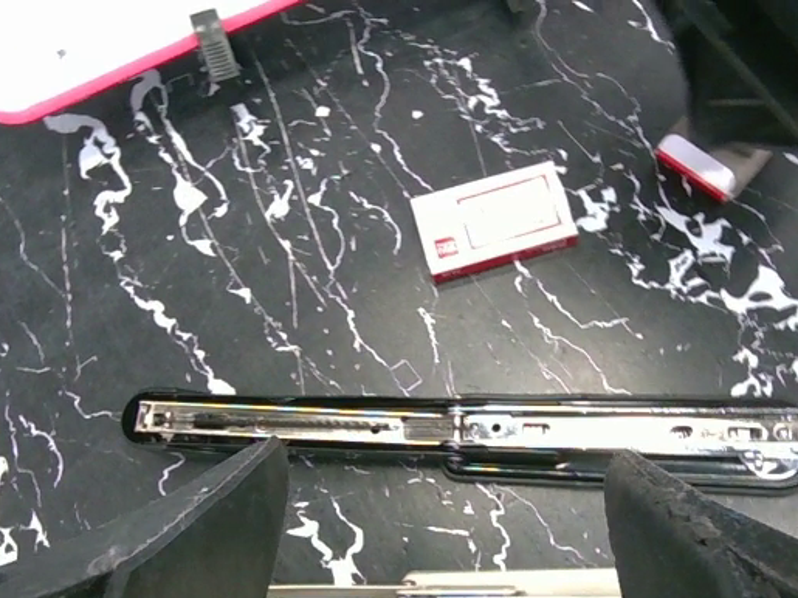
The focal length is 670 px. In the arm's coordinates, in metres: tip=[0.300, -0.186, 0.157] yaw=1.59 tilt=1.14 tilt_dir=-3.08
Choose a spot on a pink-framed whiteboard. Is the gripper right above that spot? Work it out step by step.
Pink-framed whiteboard: at (27, 54)
Going straight down, the gripper lands at: (470, 506)
Error right in the image ≈ -0.200 m
Error up in the image ≈ 0.199 m
Image right, in the arm's axes = (cos(yaw), sin(yaw)) = (cos(1.59), sin(1.59)) = (-0.019, 1.000)
Image up, in the arm's axes = (-sin(yaw), cos(yaw)) = (-1.000, -0.019)
Move = error right * image right + error up * image up = -0.200 * (-0.019, 1.000) + 0.199 * (-1.000, -0.019) = (-0.195, -0.204) m
Goal = tip + move = (0.300, -0.186) + (-0.195, -0.204) = (0.105, -0.390) m
Length of the move = sqrt((-0.195)^2 + (-0.204)^2) = 0.282 m
Lined up (within 0.02 m)? 0.282 >= 0.02, so no
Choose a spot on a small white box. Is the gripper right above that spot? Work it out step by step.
Small white box: at (498, 220)
Going straight down, the gripper lands at: (470, 506)
Error right in the image ≈ 0.013 m
Error up in the image ≈ 0.127 m
Image right, in the arm's axes = (cos(yaw), sin(yaw)) = (cos(1.59), sin(1.59)) = (-0.019, 1.000)
Image up, in the arm's axes = (-sin(yaw), cos(yaw)) = (-1.000, -0.019)
Move = error right * image right + error up * image up = 0.013 * (-0.019, 1.000) + 0.127 * (-1.000, -0.019) = (-0.127, 0.011) m
Goal = tip + move = (0.300, -0.186) + (-0.127, 0.011) = (0.173, -0.175) m
Length of the move = sqrt((-0.127)^2 + 0.011^2) = 0.127 m
Lined up (within 0.02 m)? 0.127 >= 0.02, so no
